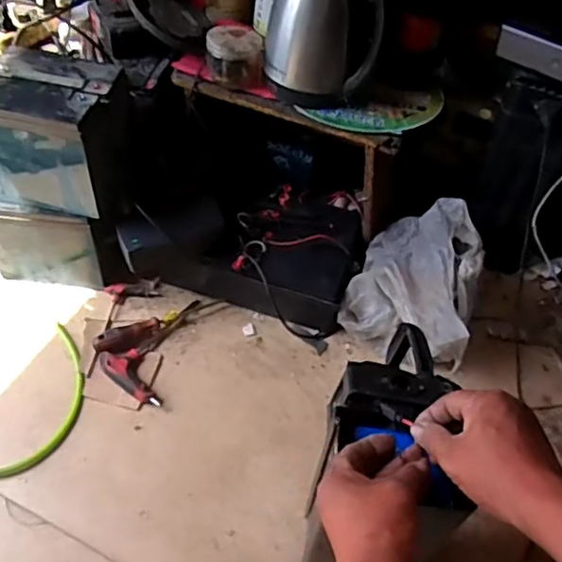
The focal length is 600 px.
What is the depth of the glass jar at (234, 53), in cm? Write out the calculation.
Edge pixels: (235, 24), (235, 89)
Actual size across the line of sight: about 10.2 cm
Size in pixels = 89 - 24 = 65 px
Distance from the camera = focal length * actual size / size in pixels = 600 * 10.2 / 65 = 94.2 cm
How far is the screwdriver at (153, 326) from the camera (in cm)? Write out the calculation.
Edge pixels: (93, 340), (196, 306)
Actual size across the line of sight: about 17.3 cm
Size in pixels = sqrt((196 - 93)^2 + (340 - 306)^2) = 108 px
Distance from the camera = focal length * actual size / size in pixels = 600 * 17.3 / 108 = 96.1 cm
